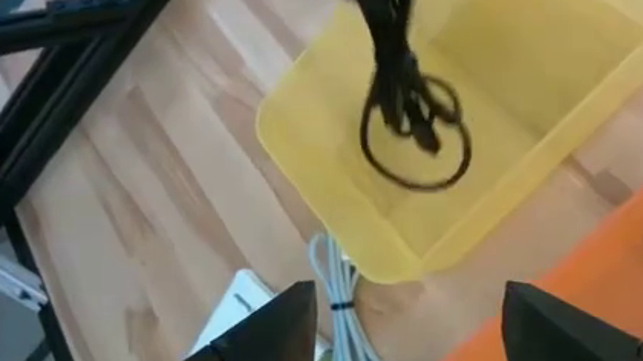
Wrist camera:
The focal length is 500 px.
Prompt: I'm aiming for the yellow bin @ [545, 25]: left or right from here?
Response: Right

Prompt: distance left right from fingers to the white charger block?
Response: Left: 9.1 cm

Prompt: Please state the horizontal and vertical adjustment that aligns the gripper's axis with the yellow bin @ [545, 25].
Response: Right: 8.6 cm and up: 6.3 cm

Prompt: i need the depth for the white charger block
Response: About 33.2 cm

